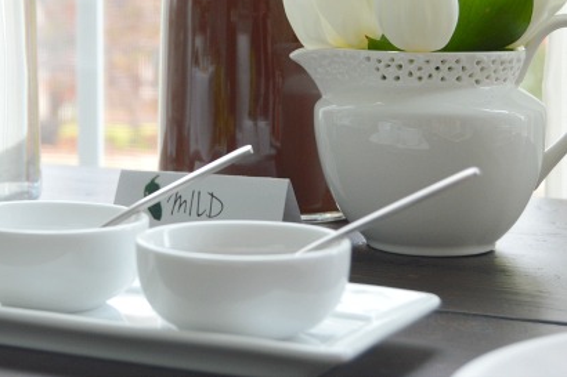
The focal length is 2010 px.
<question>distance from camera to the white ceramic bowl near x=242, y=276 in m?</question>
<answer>0.786 m</answer>
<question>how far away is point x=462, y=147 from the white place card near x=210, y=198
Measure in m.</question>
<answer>0.133 m</answer>
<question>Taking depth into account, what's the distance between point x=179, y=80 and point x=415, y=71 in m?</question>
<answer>0.169 m</answer>
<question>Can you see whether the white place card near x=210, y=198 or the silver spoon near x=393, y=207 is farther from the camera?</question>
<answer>the white place card</answer>
